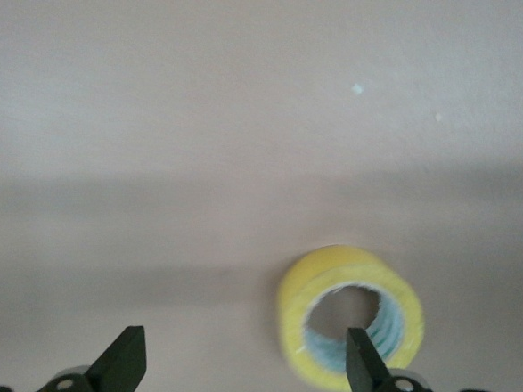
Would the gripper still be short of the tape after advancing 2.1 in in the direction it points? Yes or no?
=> yes
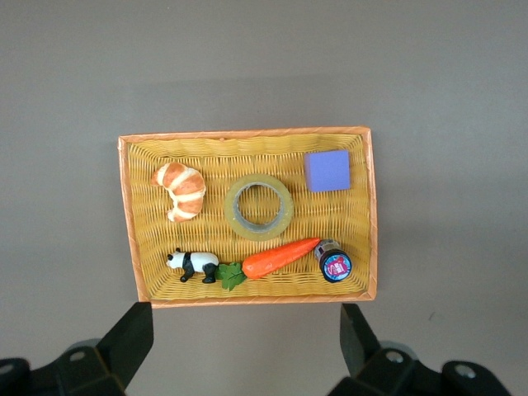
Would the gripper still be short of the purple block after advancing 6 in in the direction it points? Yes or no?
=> yes
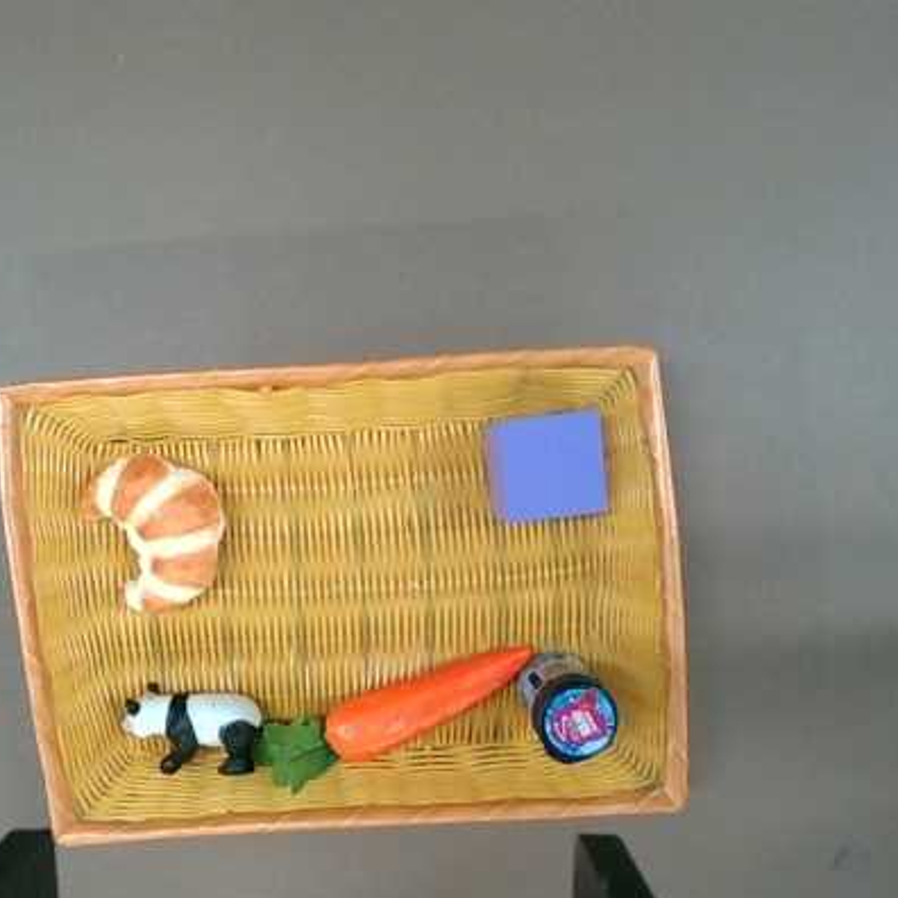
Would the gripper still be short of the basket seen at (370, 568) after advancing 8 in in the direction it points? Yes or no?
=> yes
